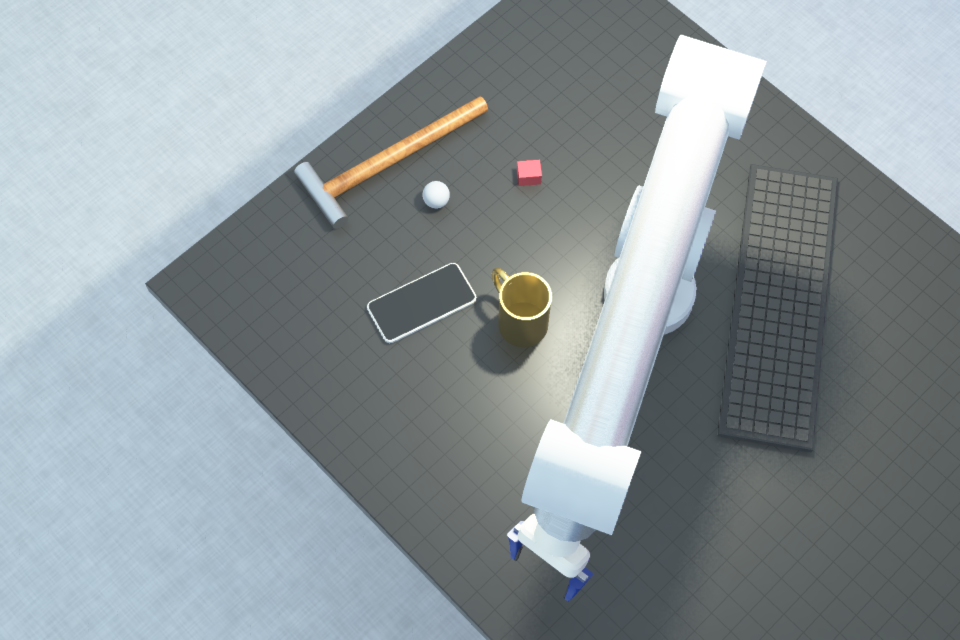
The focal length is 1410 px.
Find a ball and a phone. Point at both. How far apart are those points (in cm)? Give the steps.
Ball: at (436, 194), depth ≈ 205.7 cm
Phone: at (421, 302), depth ≈ 201.8 cm
Difference in the image plane ≈ 15.9 cm
Depth difference = 205.7 − 201.8 = 3.9 cm
Distance = √(difference in the image plane² + depth difference²) = √(15.9² + 3.9²) = 16.4 cm
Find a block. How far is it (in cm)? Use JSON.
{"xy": [529, 172], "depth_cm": 208.8}
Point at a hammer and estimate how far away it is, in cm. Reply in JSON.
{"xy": [380, 161], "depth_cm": 209.5}
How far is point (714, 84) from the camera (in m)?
1.65
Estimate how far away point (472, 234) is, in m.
2.07
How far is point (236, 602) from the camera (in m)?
2.46
